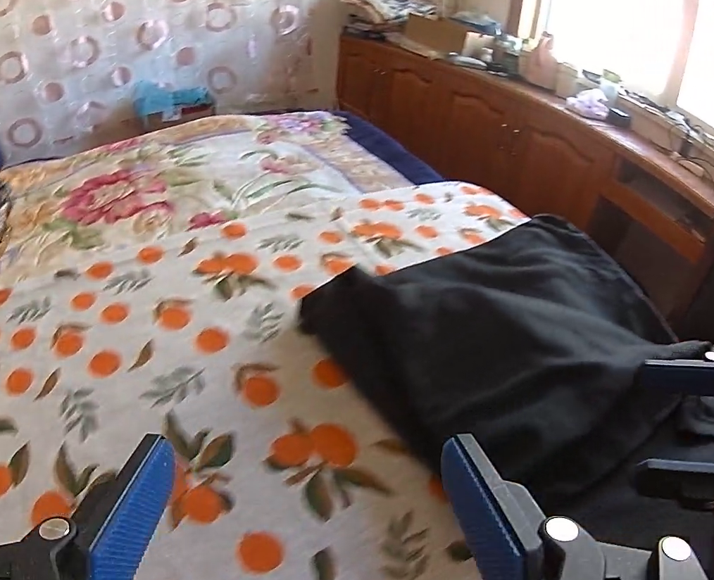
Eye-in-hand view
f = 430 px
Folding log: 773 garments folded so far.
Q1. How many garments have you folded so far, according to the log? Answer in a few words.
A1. 773 garments

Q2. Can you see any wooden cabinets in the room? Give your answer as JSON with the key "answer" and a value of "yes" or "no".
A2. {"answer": "yes"}

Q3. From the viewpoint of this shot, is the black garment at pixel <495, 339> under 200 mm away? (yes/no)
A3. no

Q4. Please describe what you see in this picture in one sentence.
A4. A dark piece of cloth lies on a bed covered with an orange-print cloth and a floral cover, with a cluttered wooden cabinet by a bright window behind it and gripper jaws in the foreground.

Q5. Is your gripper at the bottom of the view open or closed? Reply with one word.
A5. Open

